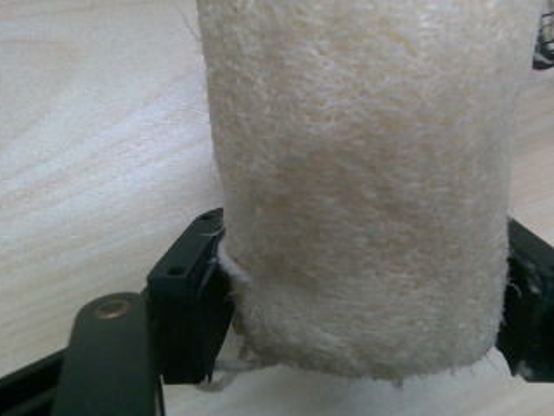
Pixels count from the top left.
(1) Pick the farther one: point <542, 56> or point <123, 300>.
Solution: point <542, 56>
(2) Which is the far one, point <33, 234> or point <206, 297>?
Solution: point <33, 234>
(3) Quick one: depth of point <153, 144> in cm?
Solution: 11.3 centimetres
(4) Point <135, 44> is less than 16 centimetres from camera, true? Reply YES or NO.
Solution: YES
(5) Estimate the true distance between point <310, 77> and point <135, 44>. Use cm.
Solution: 8.5 centimetres
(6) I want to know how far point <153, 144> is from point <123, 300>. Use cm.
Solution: 5.5 centimetres
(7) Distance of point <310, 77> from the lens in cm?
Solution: 4.4 centimetres
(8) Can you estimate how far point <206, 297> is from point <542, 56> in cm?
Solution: 11.7 centimetres
